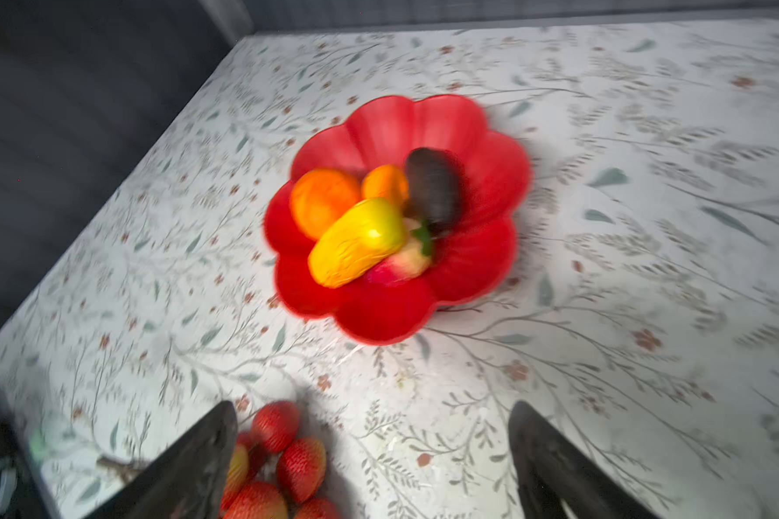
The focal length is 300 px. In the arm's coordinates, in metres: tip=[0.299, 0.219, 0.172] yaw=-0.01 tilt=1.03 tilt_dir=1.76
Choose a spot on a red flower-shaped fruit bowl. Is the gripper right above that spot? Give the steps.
Red flower-shaped fruit bowl: at (381, 314)
Spot straight below the gripper: (435, 427)
Gap right in the image ≈ -0.034 m
Gap up in the image ≈ 0.080 m
Image right, in the arm's axes = (cos(yaw), sin(yaw)) = (cos(-0.01), sin(-0.01)) = (1.000, -0.010)
Image up, in the arm's axes = (-sin(yaw), cos(yaw)) = (0.010, 1.000)
Move = gap right × image right + gap up × image up = -0.034 × (1.000, -0.010) + 0.080 × (0.010, 1.000) = (-0.033, 0.080) m
Goal = tip + move = (0.299, 0.219) + (-0.033, 0.080) = (0.266, 0.299) m
Length of the move = √((-0.033)² + 0.080²) = 0.087 m
Lined up (within 0.02 m)? 0.087 ≥ 0.02, so no
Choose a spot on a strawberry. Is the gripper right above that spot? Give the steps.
Strawberry: at (302, 463)
Spot straight below the gripper: (435, 427)
Gap right in the image ≈ -0.095 m
Gap up in the image ≈ -0.020 m
Image right, in the arm's axes = (cos(yaw), sin(yaw)) = (cos(-0.01), sin(-0.01)) = (1.000, -0.010)
Image up, in the arm's axes = (-sin(yaw), cos(yaw)) = (0.010, 1.000)
Move = gap right × image right + gap up × image up = -0.095 × (1.000, -0.010) + (-0.020) × (0.010, 1.000) = (-0.095, -0.019) m
Goal = tip + move = (0.299, 0.219) + (-0.095, -0.019) = (0.204, 0.200) m
Length of the move = √((-0.095)² + (-0.019)²) = 0.097 m
Lined up (within 0.02 m)? 0.097 ≥ 0.02, so no
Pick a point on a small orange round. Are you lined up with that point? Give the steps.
Small orange round: at (325, 192)
Spot straight below the gripper: (435, 427)
Gap right in the image ≈ -0.073 m
Gap up in the image ≈ 0.179 m
Image right, in the arm's axes = (cos(yaw), sin(yaw)) = (cos(-0.01), sin(-0.01)) = (1.000, -0.010)
Image up, in the arm's axes = (-sin(yaw), cos(yaw)) = (0.010, 1.000)
Move = gap right × image right + gap up × image up = -0.073 × (1.000, -0.010) + 0.179 × (0.010, 1.000) = (-0.071, 0.180) m
Goal = tip + move = (0.299, 0.219) + (-0.071, 0.180) = (0.228, 0.399) m
Length of the move = √((-0.071)² + 0.180²) = 0.193 m
Lined up (within 0.02 m)? 0.193 ≥ 0.02, so no
